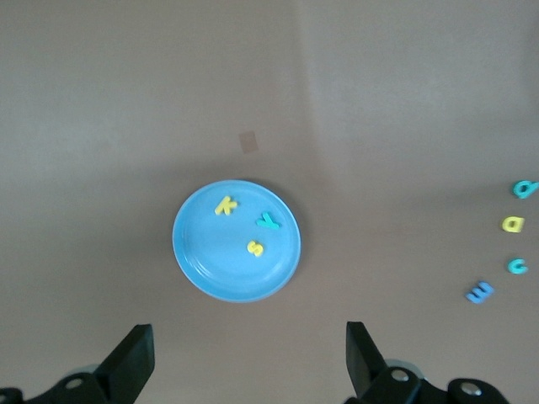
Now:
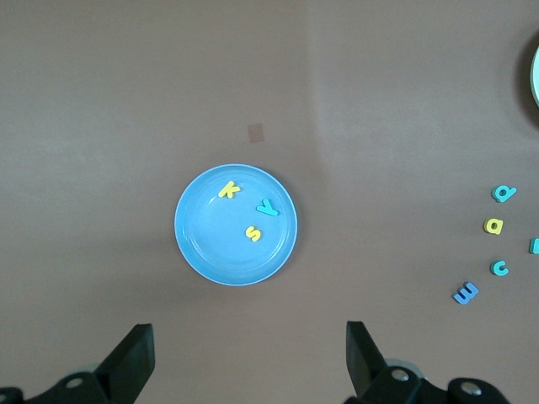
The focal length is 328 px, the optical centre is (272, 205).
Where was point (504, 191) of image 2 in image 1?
[524, 187]
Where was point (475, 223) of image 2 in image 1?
[491, 222]
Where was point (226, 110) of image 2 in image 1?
[214, 119]
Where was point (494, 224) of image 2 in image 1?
[513, 222]
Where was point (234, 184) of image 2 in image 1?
[230, 199]
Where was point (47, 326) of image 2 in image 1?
[64, 343]
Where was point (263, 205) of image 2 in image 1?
[262, 219]
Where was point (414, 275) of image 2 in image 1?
[425, 278]
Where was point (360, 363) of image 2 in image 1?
on the gripper
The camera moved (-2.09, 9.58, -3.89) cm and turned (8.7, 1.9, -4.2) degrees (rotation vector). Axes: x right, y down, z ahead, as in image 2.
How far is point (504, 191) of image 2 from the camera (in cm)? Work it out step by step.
Match in image 1: (524, 187)
Lens distortion: small
Without the rotation = (524, 187) rotated by (-8.7, -1.9, 4.2) degrees = (508, 255)
Shift in y = 255 - 191 = 64 px
Pixels from centre = 255 - 205 = 50 px
Depth = (focal length * move down - pixels from centre * move ahead) / shift = (328 * 9.58 - 50 * (-3.89)) / 64 = (3142.24 - (-194.5)) / 64 = 3336.74 / 64 = 52.1 cm
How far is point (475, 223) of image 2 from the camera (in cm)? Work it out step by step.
Match in image 1: (491, 222)
Lens distortion: small
Without the rotation = (491, 222) rotated by (-8.7, -1.9, 4.2) degrees = (477, 288)
Shift in y = 288 - 223 = 65 px
Pixels from centre = 288 - 205 = 83 px
Depth = (focal length * move down - pixels from centre * move ahead) / shift = (328 * 9.58 - 83 * (-3.89)) / 65 = (3142.24 - (-322.87)) / 65 = 3465.11 / 65 = 53.3 cm
